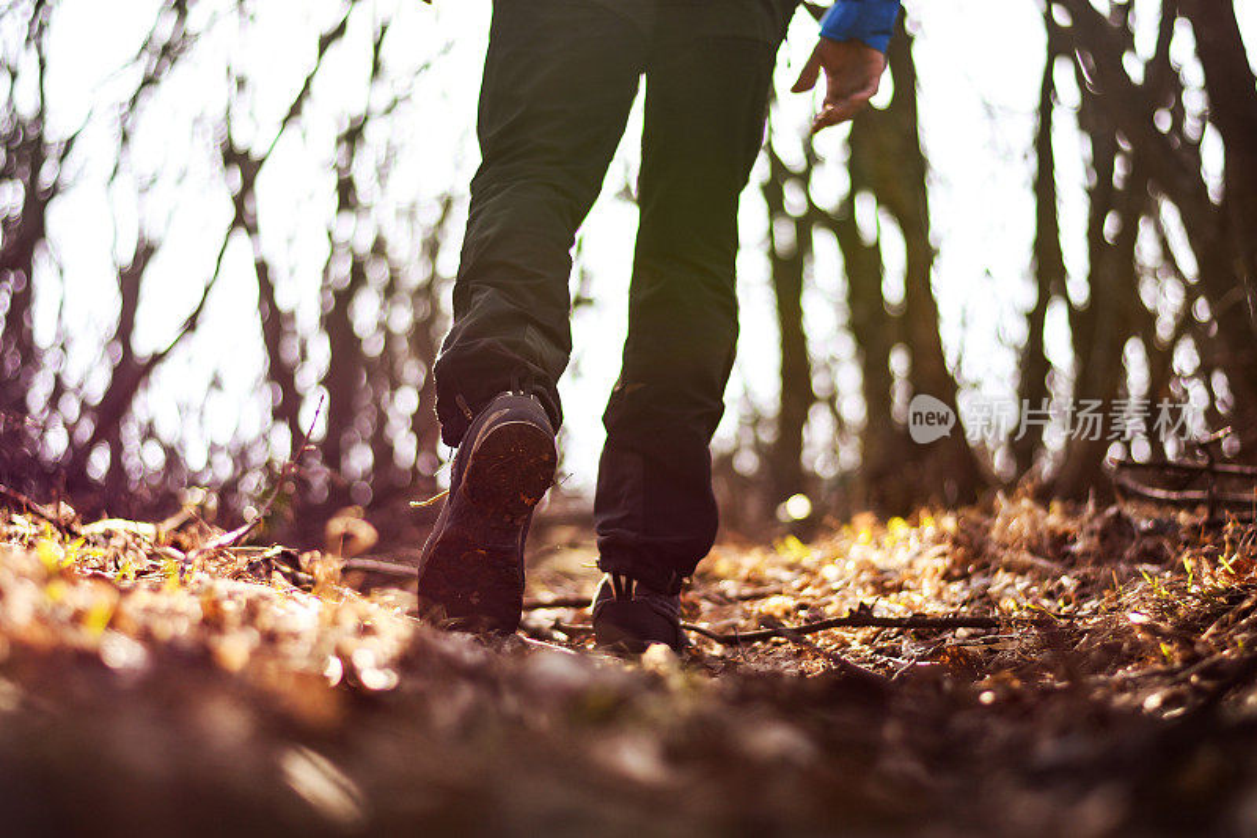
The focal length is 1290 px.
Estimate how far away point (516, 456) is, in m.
1.359
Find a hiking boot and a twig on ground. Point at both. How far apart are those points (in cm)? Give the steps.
Hiking boot: at (487, 516), depth ~ 141.6 cm
Twig on ground: at (852, 624), depth ~ 154.5 cm
Offset across the image ~ 44.3 cm
Depth offset = 154.5 - 141.6 = 12.9 cm
Distance = sqrt(offset across the image**2 + depth offset**2) = sqrt(44.3**2 + 12.9**2) = 46.1 cm
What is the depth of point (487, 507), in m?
1.405
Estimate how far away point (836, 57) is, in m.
1.777
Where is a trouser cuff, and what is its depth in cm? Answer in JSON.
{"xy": [641, 571], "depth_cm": 157.6}
